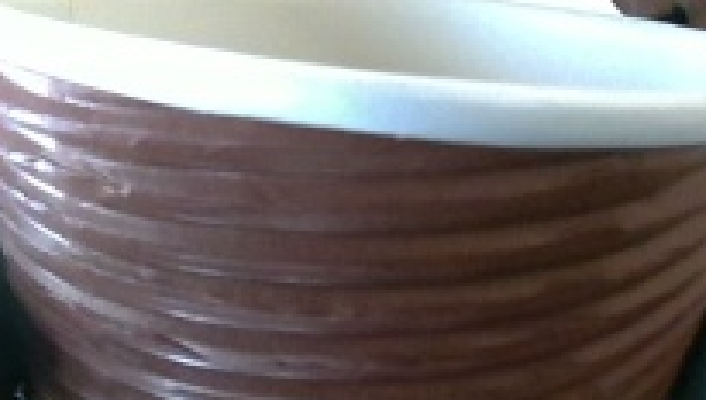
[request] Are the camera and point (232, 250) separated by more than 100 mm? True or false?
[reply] false
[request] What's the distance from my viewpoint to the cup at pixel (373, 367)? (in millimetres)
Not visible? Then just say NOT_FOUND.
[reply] 56
